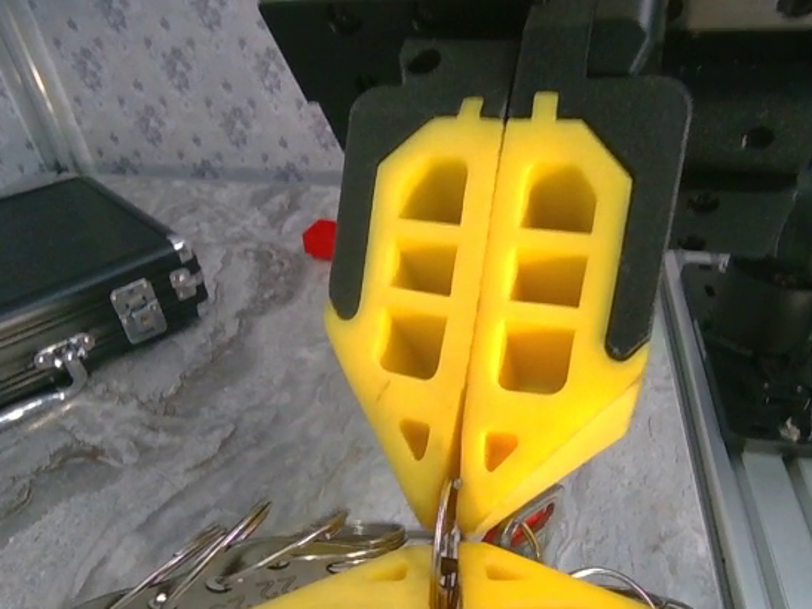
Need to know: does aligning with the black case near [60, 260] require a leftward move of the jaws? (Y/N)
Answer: Y
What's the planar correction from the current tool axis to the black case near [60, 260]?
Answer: It's 10.1 in to the left and 1.5 in down.
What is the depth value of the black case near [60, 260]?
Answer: 15.3 in from the camera.
